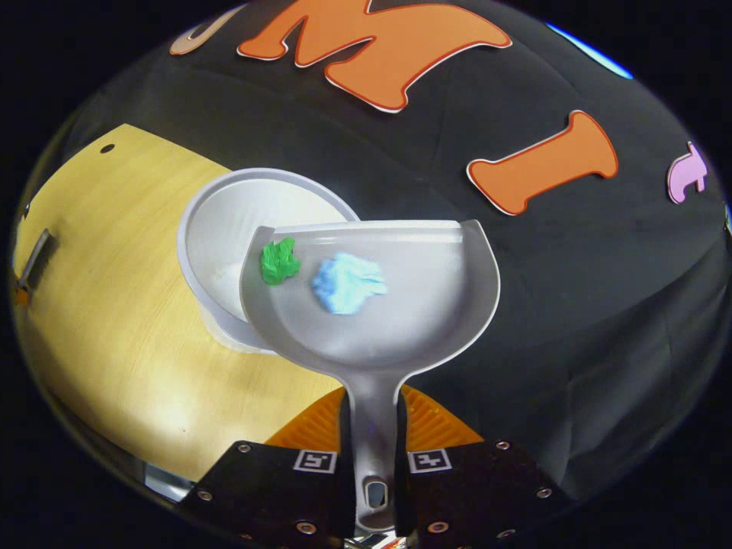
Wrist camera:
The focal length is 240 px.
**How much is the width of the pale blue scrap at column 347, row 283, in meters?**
Something like 0.050 m.

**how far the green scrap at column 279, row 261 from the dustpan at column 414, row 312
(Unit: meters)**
That's roughly 0.103 m.

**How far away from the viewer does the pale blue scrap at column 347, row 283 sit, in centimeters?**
Maybe 16.4 cm.

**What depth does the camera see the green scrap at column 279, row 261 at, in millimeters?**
It's about 165 mm away.

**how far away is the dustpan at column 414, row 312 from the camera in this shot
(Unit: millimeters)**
164 mm.

